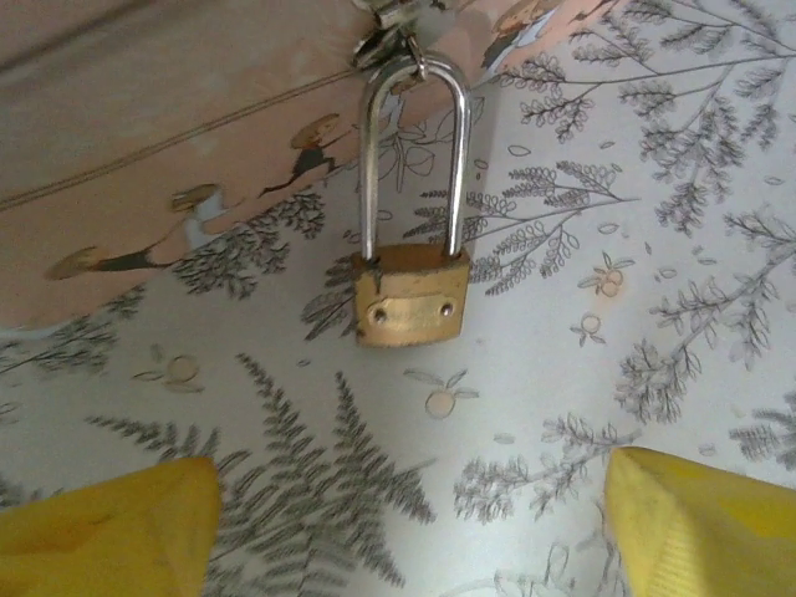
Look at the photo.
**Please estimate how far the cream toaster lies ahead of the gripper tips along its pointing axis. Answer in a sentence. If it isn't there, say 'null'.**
null

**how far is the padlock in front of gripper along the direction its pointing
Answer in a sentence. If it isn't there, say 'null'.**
The fingertips would draw even with the padlock after a forward move of 4.1 centimetres.

